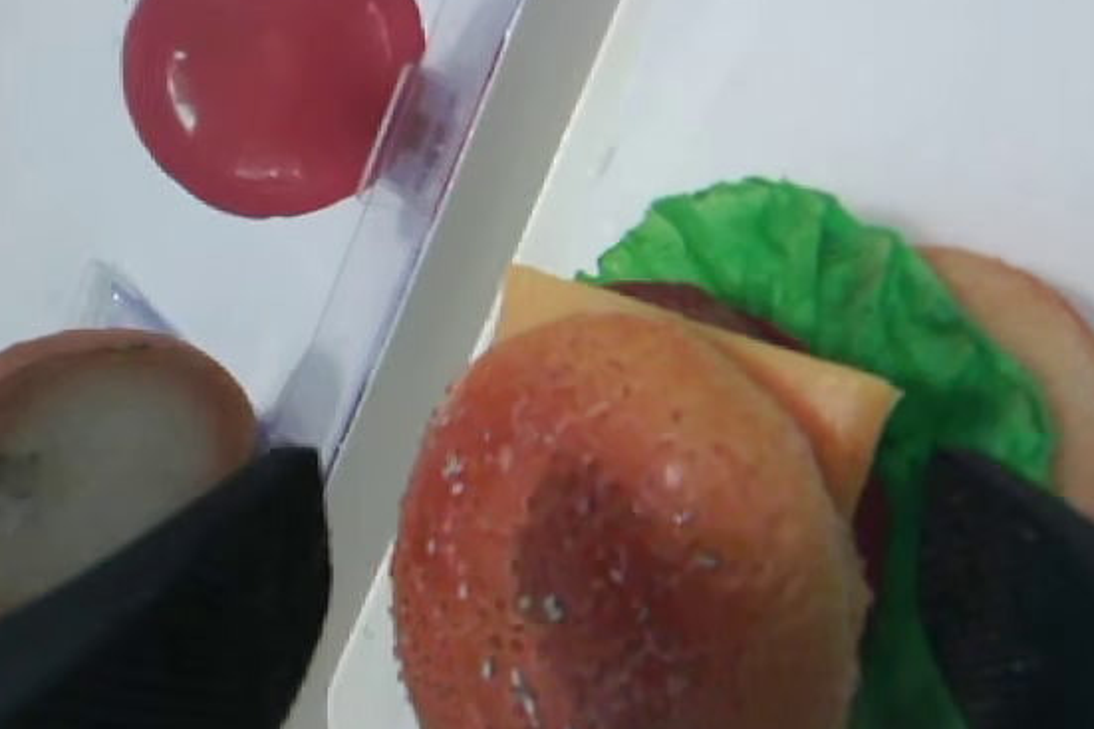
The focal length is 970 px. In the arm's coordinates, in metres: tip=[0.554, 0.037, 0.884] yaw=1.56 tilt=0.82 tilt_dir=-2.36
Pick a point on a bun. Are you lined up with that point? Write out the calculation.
Bun: pixel (630, 596)
Going straight down, the gripper lands at: (674, 503)
Error right in the picture ≈ -0.005 m
Error up in the picture ≈ -0.012 m
Picture right, in the arm's axes = (cos(yaw), sin(yaw)) = (cos(1.56), sin(1.56)) = (0.011, 1.000)
Picture up, in the arm's axes = (-sin(yaw), cos(yaw)) = (-1.000, 0.011)
Move = error right × picture right + error up × picture up = -0.005 × (0.011, 1.000) + (-0.012) × (-1.000, 0.011) = (0.012, -0.005) m
Target = tip + move = (0.554, 0.037) + (0.012, -0.005) = (0.566, 0.032) m
Length of the move = √(0.012² + (-0.005)²) = 0.013 m
Lined up (within 0.02 m)? 0.013 < 0.02, so yes
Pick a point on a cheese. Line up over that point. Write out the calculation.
Cheese: pixel (842, 406)
Going straight down, the gripper lands at: (674, 503)
Error right in the picture ≈ 0.015 m
Error up in the picture ≈ 0.014 m
Picture right, in the arm's axes = (cos(yaw), sin(yaw)) = (cos(1.56), sin(1.56)) = (0.011, 1.000)
Picture up, in the arm's axes = (-sin(yaw), cos(yaw)) = (-1.000, 0.011)
Move = error right × picture right + error up × picture up = 0.015 × (0.011, 1.000) + 0.014 × (-1.000, 0.011) = (-0.014, 0.015) m
Target = tip + move = (0.554, 0.037) + (-0.014, 0.015) = (0.540, 0.052) m
Length of the move = √((-0.014)² + 0.015²) = 0.021 m
Lined up already (within 0.02 m)? 0.021 ≥ 0.02, so no
